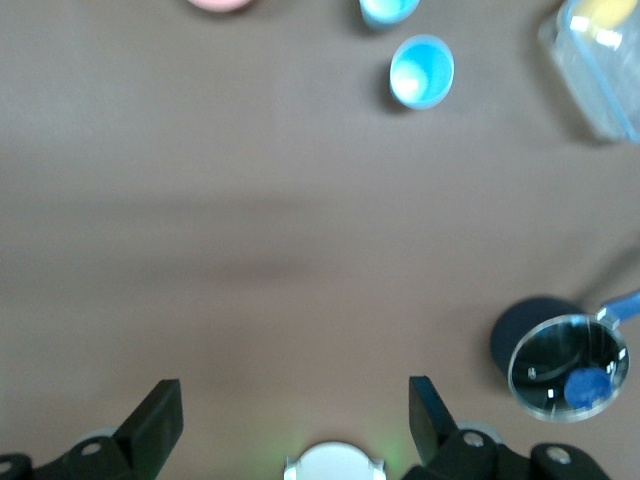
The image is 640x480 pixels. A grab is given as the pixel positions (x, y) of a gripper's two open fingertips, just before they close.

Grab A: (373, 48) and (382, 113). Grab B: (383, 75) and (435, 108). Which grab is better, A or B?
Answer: B

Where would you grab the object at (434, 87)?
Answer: [[383, 70], [435, 106]]

